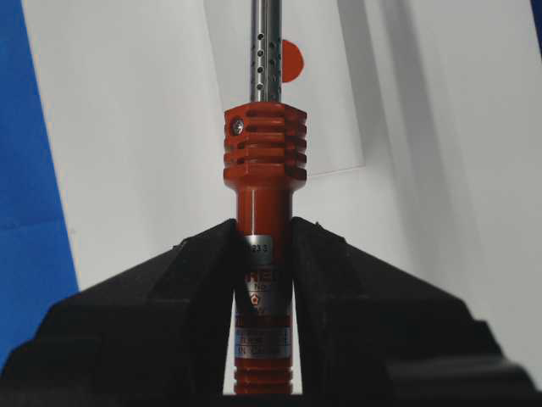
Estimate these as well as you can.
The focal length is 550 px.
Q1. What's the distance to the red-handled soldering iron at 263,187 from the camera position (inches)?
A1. 6.0 in

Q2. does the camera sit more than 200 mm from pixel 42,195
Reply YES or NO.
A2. YES

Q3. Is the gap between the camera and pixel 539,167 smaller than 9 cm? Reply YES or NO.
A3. NO

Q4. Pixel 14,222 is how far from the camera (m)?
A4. 0.263 m

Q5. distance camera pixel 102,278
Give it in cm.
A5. 25.3 cm

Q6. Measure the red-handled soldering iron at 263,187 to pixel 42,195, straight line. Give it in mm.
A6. 151 mm

